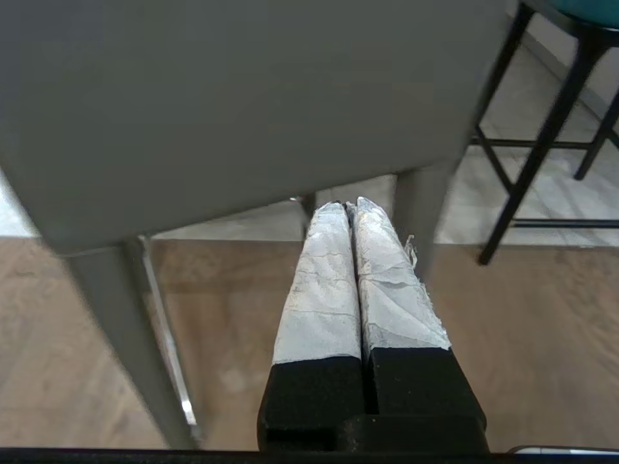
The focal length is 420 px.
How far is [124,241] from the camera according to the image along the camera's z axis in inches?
12.76

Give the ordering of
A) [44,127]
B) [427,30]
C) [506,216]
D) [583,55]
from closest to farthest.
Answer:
[44,127] < [427,30] < [583,55] < [506,216]

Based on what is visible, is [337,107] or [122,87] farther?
[337,107]

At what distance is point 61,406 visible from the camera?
2.433 ft

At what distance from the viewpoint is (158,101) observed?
258mm

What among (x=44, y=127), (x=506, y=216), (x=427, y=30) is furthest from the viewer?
(x=506, y=216)

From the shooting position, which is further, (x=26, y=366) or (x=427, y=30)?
(x=26, y=366)

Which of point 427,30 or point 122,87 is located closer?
point 122,87

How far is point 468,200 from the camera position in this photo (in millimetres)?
1171

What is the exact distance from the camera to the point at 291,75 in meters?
0.283

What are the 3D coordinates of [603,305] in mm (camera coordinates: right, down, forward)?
(654, 163, 914)

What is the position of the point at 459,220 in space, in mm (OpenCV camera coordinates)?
(399, -30, 1113)

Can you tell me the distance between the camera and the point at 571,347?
83.9 cm

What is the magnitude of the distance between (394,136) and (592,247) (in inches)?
37.27

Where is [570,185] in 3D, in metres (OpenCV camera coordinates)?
(0.773, -0.139, 1.227)

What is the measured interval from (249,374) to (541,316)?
631mm

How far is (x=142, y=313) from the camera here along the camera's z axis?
398 millimetres

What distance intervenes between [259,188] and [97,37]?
155 mm

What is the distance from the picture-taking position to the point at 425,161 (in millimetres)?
394

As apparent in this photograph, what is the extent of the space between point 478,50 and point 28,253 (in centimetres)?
106.4

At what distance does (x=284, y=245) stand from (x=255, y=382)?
1.168ft

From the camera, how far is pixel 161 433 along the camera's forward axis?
0.531m

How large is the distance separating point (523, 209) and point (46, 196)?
116.4cm
